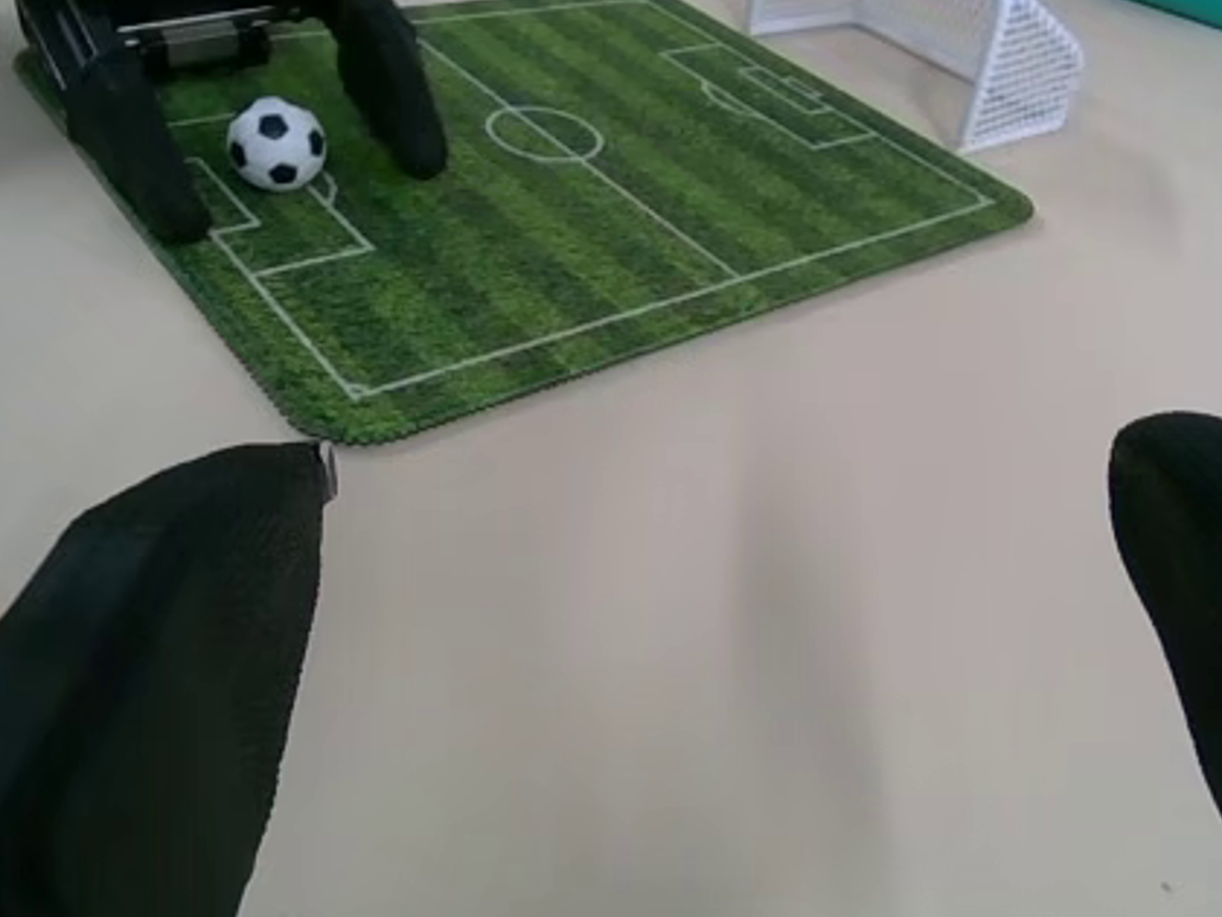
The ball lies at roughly 27.0cm from the camera.
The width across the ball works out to 2.2cm.
